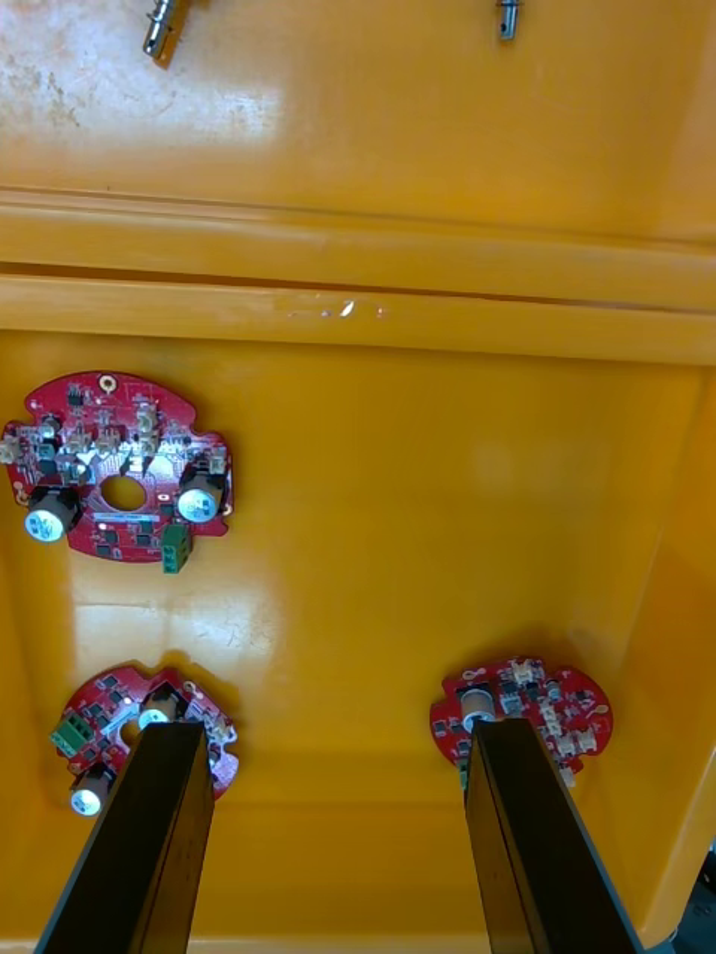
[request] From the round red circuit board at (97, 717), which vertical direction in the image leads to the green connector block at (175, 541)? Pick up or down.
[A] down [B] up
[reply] B
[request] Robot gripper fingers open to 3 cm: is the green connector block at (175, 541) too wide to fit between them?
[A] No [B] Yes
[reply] A
